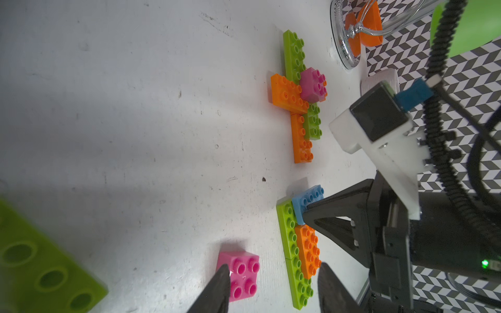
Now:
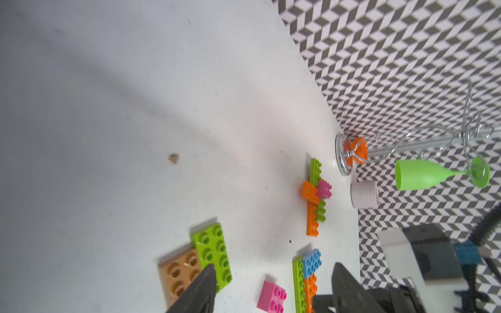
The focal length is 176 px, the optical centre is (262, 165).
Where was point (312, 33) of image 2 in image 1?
out of view
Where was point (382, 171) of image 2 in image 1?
[404, 52]
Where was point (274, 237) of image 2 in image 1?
[228, 181]
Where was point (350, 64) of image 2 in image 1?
out of view
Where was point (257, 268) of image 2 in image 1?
[196, 240]
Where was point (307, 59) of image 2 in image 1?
out of view
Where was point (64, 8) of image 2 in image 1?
out of view
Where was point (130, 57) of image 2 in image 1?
out of view
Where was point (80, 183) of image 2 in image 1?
out of view
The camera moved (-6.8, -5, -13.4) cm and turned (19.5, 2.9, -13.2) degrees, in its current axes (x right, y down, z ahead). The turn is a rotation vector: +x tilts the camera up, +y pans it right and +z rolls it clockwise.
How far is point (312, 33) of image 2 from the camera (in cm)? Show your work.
Match in image 1: out of view, so can't triangulate
Depth ≈ 43.4 cm
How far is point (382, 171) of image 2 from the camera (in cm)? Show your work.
Match in image 1: (404, 52)
Lens distortion: small, but non-square pixels can throw off triangulation
Depth ≈ 79.7 cm
